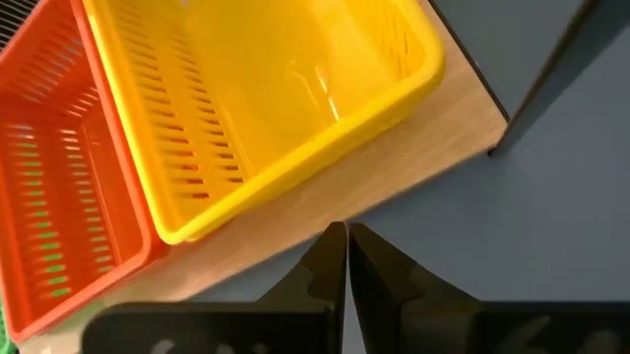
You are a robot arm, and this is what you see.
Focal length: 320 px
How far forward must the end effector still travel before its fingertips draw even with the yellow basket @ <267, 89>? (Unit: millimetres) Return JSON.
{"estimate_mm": 90}
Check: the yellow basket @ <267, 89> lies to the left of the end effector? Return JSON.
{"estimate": true}
